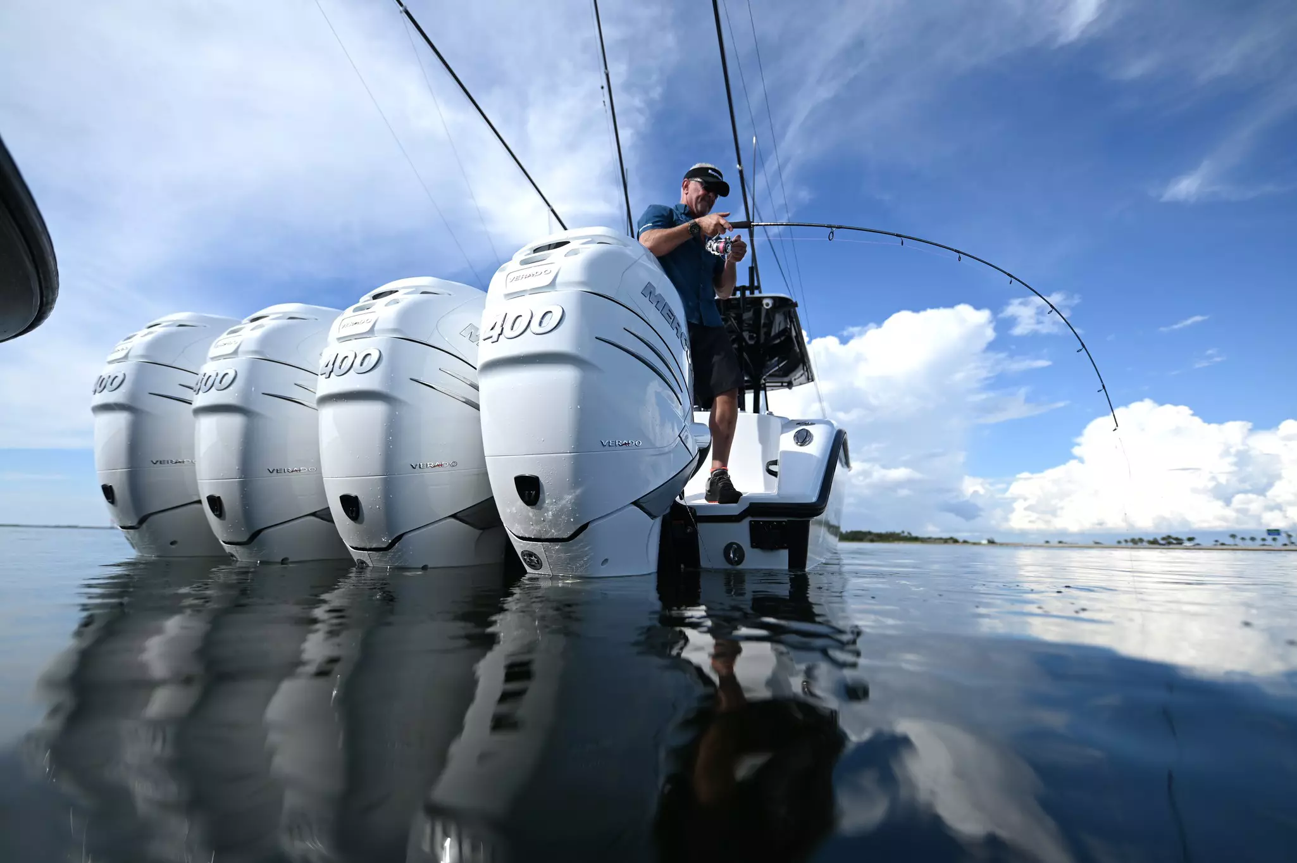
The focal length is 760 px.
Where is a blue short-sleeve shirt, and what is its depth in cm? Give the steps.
Pixel: (688, 265)
Edges: (658, 204), (716, 326)
Size in the image = sqrt((716 - 658)^2 + (326 - 204)^2) = 135 px
Physical size: about 61.9 cm
Depth = focal length * physical size / size in the image = 760 * 61.9 / 135 = 348.5 cm
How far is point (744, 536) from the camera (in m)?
3.451
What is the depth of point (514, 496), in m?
2.699
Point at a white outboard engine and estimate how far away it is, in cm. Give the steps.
Pixel: (586, 402)
Edges: (581, 231), (591, 574)
Size in the image = sqrt((591 - 581)^2 + (574 - 231)^2) = 343 px
Physical size: about 122.7 cm
Depth = focal length * physical size / size in the image = 760 * 122.7 / 343 = 271.9 cm
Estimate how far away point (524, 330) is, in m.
2.729
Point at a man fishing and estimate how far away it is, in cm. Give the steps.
Pixel: (701, 302)
Edges: (685, 173), (729, 502)
Size in the image = sqrt((729 - 685)^2 + (502 - 173)^2) = 332 px
Physical size: about 155.1 cm
Depth = focal length * physical size / size in the image = 760 * 155.1 / 332 = 355.0 cm
